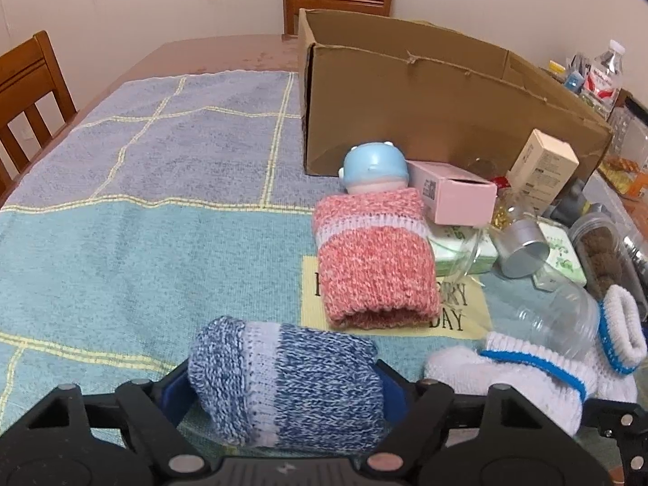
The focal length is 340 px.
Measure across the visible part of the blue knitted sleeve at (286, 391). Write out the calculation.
True span ≈ 5.1 cm
Opposite edges: (281, 450), (292, 324)
Span in the image = √((292 − 281)² + (450 − 324)²) = 126 px
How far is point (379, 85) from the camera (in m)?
0.19
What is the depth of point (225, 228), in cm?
22.1
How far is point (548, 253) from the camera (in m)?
0.18
